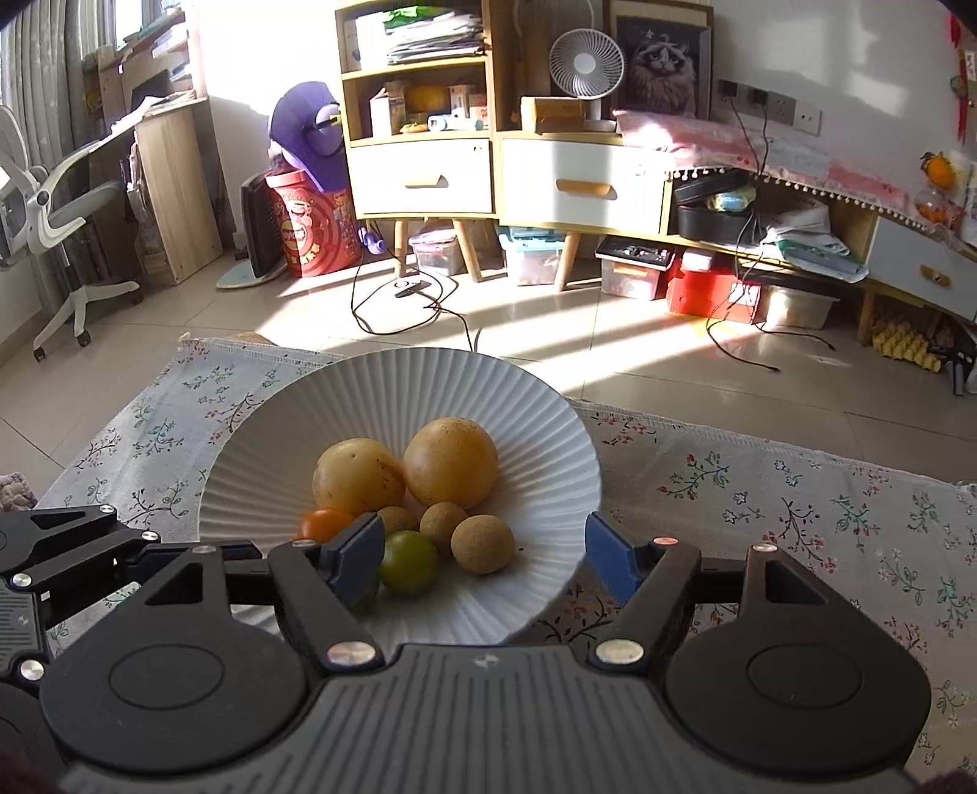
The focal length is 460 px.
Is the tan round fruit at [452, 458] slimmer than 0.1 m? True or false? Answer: True
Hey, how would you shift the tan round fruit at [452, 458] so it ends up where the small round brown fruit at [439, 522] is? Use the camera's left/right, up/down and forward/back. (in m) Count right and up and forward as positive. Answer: -0.005, -0.028, -0.016
